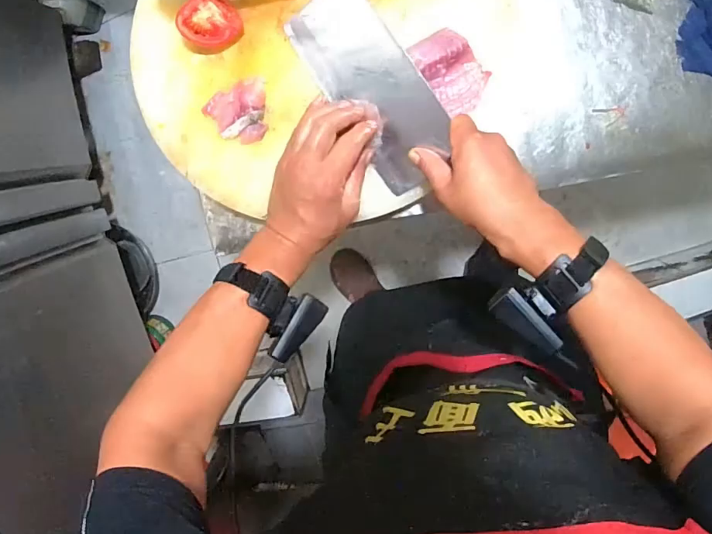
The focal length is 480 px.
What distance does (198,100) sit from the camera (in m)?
0.47

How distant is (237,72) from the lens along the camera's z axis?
46.6cm

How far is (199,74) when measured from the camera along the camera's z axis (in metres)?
0.46

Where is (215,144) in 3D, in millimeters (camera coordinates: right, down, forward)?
(-147, -128, 475)

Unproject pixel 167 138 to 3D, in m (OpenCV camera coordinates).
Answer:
(-0.202, -0.138, 0.472)

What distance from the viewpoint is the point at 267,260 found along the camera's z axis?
1.376ft

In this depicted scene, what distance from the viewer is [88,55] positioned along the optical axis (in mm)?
1222

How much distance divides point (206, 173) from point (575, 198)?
119.9cm

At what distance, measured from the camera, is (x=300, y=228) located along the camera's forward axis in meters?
0.43

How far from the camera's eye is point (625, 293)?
1.036ft

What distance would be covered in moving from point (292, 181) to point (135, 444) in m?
0.26

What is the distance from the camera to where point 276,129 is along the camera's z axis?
47.2 centimetres

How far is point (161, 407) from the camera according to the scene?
1.022 feet

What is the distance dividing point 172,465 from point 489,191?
318 millimetres

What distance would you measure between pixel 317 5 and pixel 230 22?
0.297ft

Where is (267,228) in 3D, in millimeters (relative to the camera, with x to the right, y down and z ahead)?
(-82, -36, 439)

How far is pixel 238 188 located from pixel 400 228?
3.456 feet
